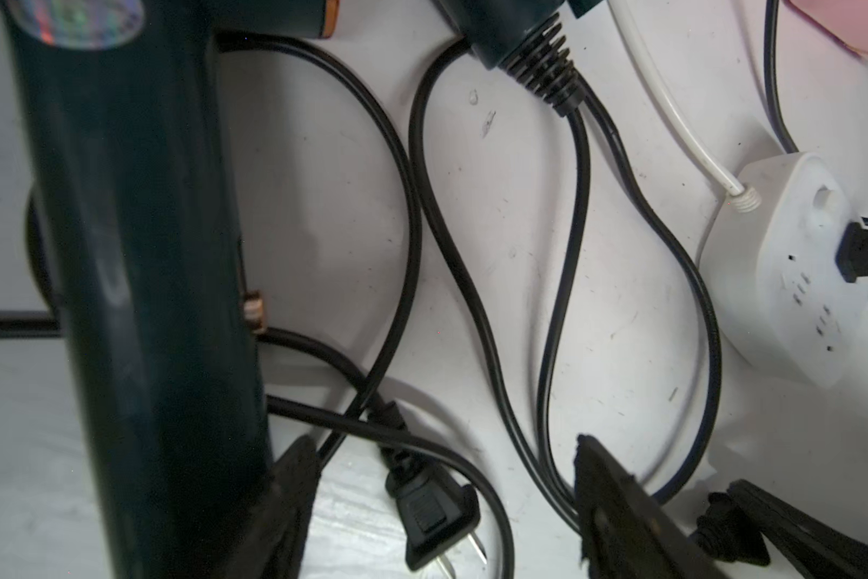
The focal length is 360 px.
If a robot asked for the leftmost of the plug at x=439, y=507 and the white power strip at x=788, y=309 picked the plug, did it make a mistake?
No
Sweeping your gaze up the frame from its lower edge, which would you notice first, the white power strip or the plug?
The plug
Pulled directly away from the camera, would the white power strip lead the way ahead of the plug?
Yes
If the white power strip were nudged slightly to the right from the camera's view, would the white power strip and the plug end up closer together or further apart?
Further apart
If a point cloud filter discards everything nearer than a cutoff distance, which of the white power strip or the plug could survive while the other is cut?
The white power strip
